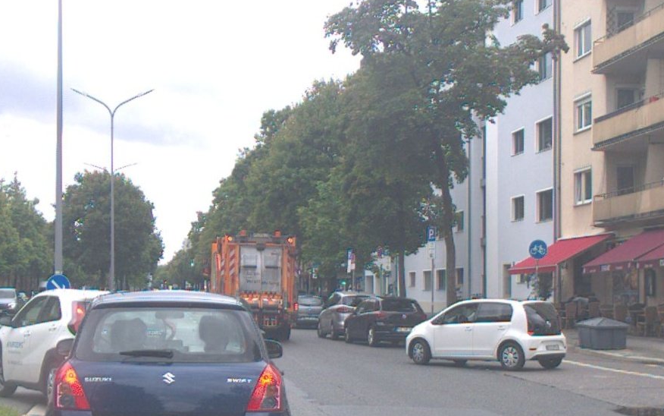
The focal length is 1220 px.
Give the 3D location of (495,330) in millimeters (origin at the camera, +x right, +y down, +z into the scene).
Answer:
(3486, 2502, 26584)

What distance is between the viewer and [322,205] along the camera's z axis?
56.6m

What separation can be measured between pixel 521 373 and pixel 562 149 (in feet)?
90.5

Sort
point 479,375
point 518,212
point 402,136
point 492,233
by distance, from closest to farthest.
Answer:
point 479,375, point 402,136, point 518,212, point 492,233

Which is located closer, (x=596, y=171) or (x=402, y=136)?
(x=402, y=136)

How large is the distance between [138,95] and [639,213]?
2412 cm

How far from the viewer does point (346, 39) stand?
37498 mm

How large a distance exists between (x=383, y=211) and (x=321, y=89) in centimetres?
1970

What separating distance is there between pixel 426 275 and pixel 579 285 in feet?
82.8

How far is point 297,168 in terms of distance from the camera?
6192 centimetres

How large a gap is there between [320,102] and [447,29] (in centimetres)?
2400

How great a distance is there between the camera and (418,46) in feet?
119

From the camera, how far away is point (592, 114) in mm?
48261

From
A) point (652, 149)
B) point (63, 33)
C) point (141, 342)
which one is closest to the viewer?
point (141, 342)

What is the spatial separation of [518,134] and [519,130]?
861mm

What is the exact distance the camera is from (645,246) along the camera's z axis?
39697 mm

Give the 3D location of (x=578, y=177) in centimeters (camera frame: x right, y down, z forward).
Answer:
(979, -113, 5021)

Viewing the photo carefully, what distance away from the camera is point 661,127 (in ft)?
135

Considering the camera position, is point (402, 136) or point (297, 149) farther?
point (297, 149)

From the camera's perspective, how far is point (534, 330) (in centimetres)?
2610

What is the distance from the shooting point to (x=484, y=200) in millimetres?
64431

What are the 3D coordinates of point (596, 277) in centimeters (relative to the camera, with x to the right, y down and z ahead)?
(1001, 254, 4767)

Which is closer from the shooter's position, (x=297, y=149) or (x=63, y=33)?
(x=63, y=33)
